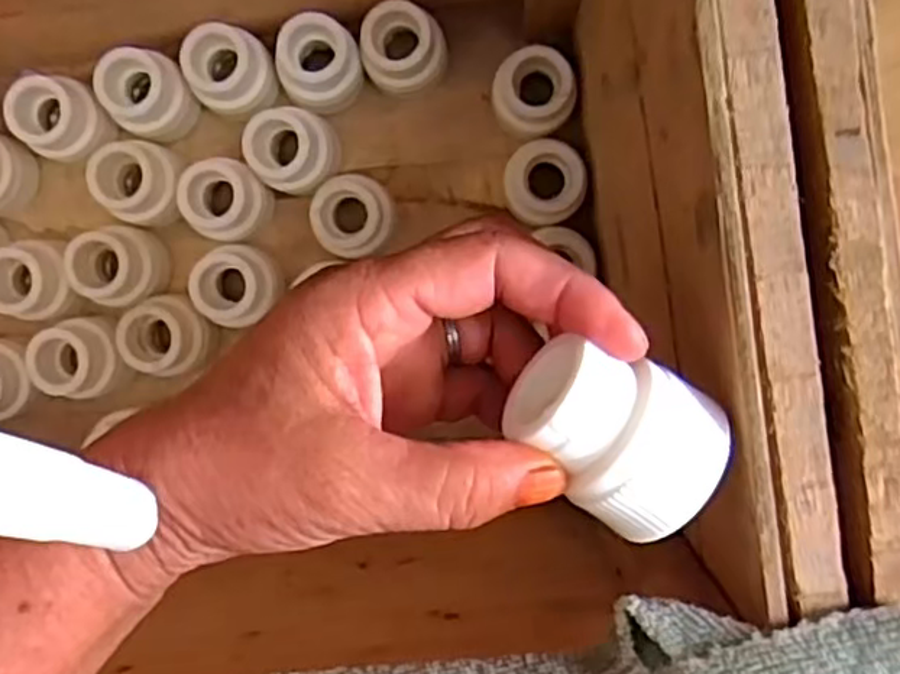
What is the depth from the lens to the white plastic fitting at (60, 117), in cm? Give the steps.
Edge pixels: (5, 124), (114, 125)
Real size across the view ~ 5.8 cm
Size in the image = sqrt((114 - 5)**2 + (125 - 124)**2) = 109 px
Focal length ~ 860 px
Depth = focal length * real size / size in the image = 860 * 5.8 / 109 = 45.8 cm
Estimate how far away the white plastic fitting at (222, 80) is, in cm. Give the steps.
Edge pixels: (180, 68), (274, 68)
Real size across the view ~ 4.9 cm
Size in the image = 274 - 180 = 94 px
Depth = focal length * real size / size in the image = 860 * 4.9 / 94 = 44.8 cm
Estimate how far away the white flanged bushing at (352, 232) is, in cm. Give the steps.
Edge pixels: (309, 216), (395, 216)
Real size across the view ~ 4.5 cm
Size in the image = 395 - 309 = 86 px
Depth = focal length * real size / size in the image = 860 * 4.5 / 86 = 45.0 cm
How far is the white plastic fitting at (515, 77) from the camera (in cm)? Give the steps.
Edge pixels: (533, 44), (533, 136)
Real size across the view ~ 4.7 cm
Size in the image = 136 - 44 = 92 px
Depth = focal length * real size / size in the image = 860 * 4.7 / 92 = 43.9 cm
